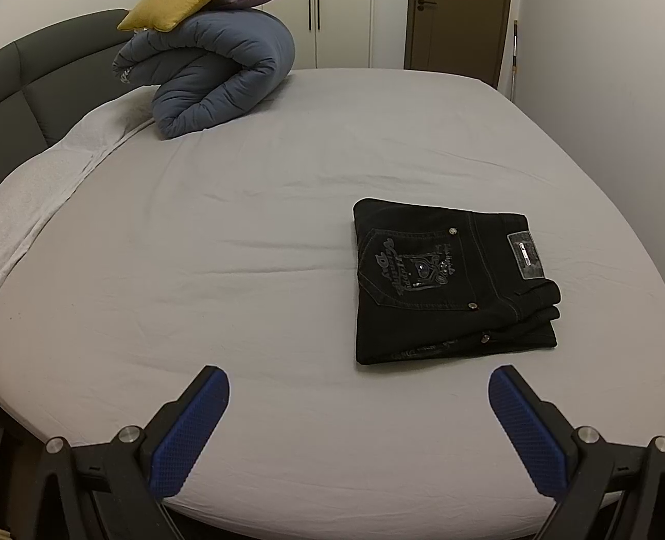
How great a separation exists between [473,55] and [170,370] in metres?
2.52

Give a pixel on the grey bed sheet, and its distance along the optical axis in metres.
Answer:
(254,238), 0.453 metres

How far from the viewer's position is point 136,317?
37.2cm

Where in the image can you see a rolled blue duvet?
(213, 72)

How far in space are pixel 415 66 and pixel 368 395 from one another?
2275 mm

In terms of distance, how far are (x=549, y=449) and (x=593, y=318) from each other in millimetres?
366

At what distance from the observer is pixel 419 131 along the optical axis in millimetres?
676

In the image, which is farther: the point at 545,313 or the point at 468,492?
the point at 545,313

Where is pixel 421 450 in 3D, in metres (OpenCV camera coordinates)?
(0.076, 0.161, 0.241)

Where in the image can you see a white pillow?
[22,212]

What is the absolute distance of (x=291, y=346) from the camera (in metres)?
0.33

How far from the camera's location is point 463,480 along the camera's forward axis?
21.6cm

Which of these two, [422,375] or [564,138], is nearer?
[422,375]

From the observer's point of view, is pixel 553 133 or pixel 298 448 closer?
pixel 298 448

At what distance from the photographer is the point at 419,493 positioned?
214 mm

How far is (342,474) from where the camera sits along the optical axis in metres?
0.23

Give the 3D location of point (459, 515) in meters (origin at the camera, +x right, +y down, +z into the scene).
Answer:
(0.104, 0.212, 0.195)

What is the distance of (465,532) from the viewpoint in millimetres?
185

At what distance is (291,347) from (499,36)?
2549 mm

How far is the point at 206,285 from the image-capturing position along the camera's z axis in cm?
39.9
